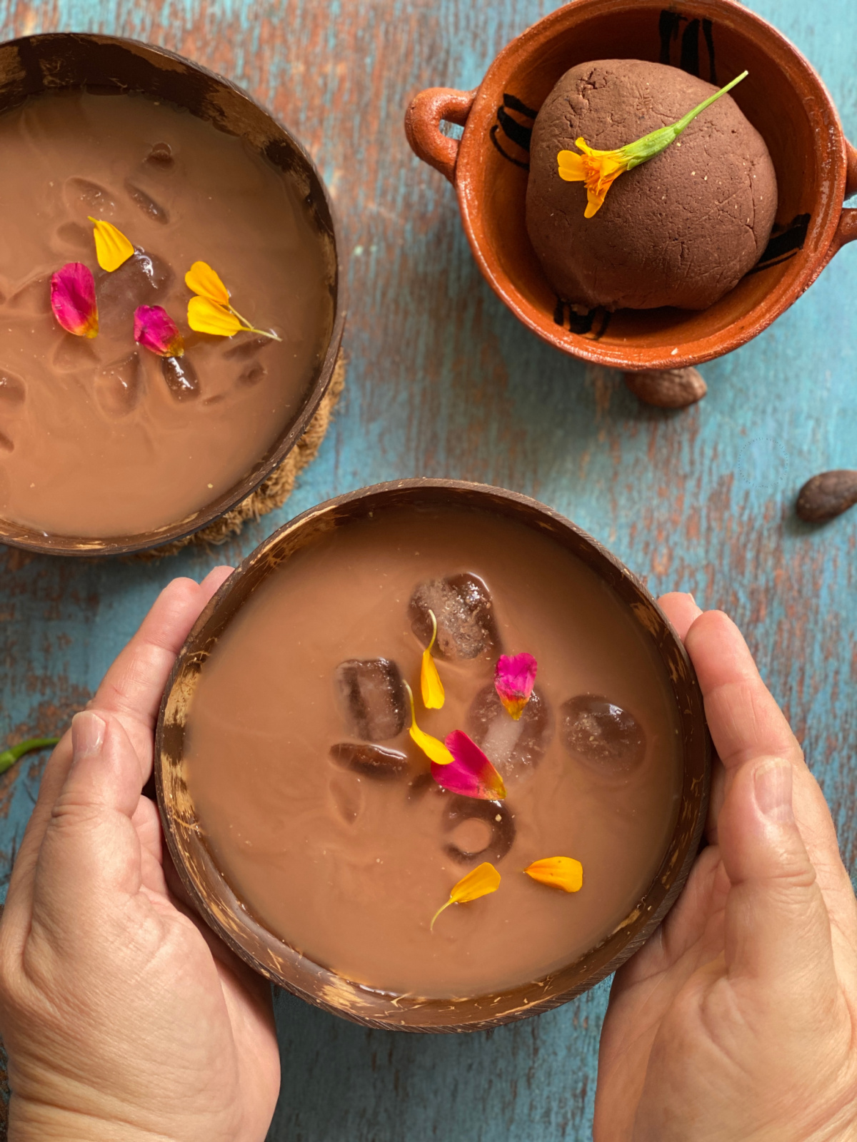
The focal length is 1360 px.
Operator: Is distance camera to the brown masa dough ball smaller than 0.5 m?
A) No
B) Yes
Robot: B
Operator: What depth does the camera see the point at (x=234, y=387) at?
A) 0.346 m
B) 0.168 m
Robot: A
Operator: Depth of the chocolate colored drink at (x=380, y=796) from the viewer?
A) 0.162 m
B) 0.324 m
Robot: B
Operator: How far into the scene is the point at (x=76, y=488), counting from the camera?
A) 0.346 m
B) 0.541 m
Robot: A
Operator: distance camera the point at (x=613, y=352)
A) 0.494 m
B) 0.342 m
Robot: B
